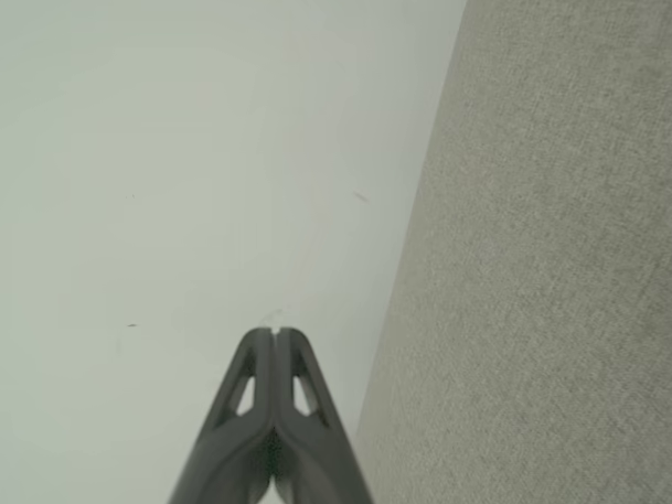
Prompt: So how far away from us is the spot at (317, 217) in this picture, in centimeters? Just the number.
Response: 58.7

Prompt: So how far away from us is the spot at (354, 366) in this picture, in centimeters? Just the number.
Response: 66.0

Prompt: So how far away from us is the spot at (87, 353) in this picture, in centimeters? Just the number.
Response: 58.0

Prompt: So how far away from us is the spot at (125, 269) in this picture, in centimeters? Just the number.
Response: 56.7

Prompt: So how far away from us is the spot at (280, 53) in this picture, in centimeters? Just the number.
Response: 52.3

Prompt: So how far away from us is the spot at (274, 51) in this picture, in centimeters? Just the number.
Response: 52.1

